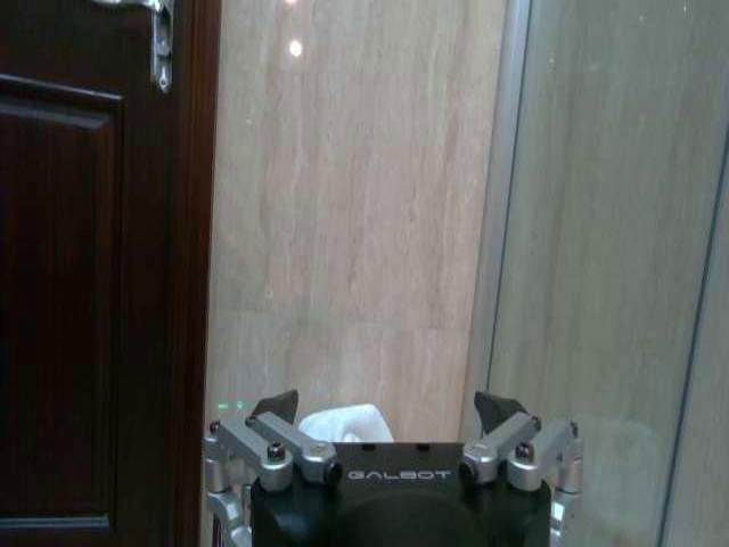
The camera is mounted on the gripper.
What distance is the spot at pixel (32, 482) from the camera at in millimeters? Answer: 735 mm
Need the farther of the spot at pixel (343, 27) and the spot at pixel (646, 303) from the camera. Answer: the spot at pixel (343, 27)
When you look at this photo, can you tell me which of the two, the spot at pixel (334, 70) or the spot at pixel (623, 152), is positioned farther away from the camera that took it? Answer: the spot at pixel (334, 70)
Given 300 mm, is the spot at pixel (175, 437) nearer the camera than that? True or false? Answer: false
The spot at pixel (465, 91): less than 1700 mm from camera? True or false? Answer: true
What is the Euclidean distance between the spot at pixel (646, 303) and the spot at pixel (343, 27) in millimeters? Answer: 545 mm
